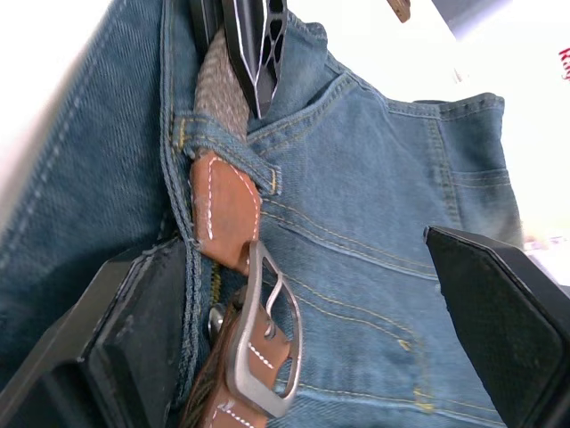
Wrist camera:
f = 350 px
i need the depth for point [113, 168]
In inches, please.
3.8 in
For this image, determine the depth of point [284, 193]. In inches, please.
5.9 in
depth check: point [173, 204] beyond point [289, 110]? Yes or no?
no
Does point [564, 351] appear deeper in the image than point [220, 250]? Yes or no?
no
